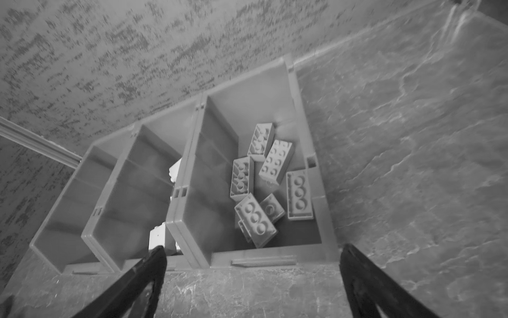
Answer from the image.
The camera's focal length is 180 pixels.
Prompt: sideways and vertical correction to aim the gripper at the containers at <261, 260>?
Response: To point right at the containers at <261, 260>, I need to shift 1.2 centimetres right and 9.0 centimetres down.

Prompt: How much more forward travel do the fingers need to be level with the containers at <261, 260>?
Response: The gripper's remaining advance to be level with the containers at <261, 260> is 5.9 centimetres.

